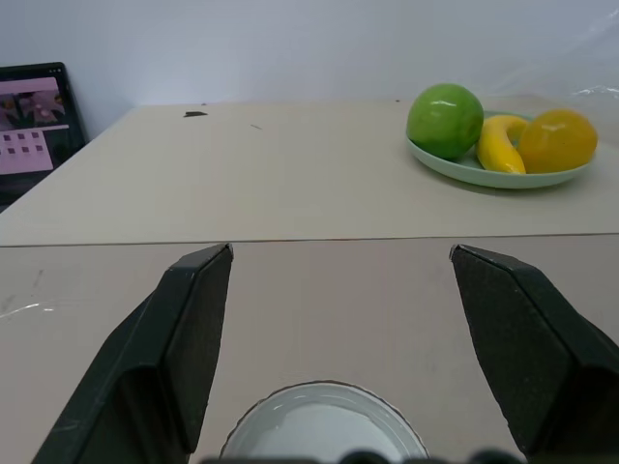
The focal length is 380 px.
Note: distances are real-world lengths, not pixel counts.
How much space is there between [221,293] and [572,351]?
7.2 cm

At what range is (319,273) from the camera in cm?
27.2

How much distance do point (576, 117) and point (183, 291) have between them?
1.350 ft

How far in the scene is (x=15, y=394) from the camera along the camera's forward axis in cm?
19.5

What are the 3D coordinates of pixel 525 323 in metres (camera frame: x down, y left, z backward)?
(0.017, -0.040, -0.071)

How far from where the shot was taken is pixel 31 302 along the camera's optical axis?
25.5cm

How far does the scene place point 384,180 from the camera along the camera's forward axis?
1.274 feet

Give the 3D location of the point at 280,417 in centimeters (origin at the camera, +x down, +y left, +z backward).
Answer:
(5.0, 0.8, -10.3)

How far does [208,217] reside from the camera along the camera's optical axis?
13.48 inches

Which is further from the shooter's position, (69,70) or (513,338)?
(69,70)

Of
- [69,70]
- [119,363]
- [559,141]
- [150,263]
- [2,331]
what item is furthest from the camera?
[69,70]

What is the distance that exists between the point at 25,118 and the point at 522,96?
31.79 inches

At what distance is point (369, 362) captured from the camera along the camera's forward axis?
206mm

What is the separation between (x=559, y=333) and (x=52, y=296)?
0.30 meters

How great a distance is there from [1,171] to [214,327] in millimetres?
758

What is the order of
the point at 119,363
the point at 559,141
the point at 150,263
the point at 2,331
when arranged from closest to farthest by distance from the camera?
the point at 119,363 < the point at 2,331 < the point at 150,263 < the point at 559,141

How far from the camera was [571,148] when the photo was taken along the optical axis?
350 millimetres

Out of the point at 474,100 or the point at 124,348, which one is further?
the point at 474,100

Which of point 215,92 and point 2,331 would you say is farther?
point 215,92

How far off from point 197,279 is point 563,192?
0.38 metres

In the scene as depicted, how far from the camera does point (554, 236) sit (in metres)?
0.30

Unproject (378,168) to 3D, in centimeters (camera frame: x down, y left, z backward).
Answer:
(-7.1, -7.3, -41.3)

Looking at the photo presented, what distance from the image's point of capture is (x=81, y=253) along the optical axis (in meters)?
0.30
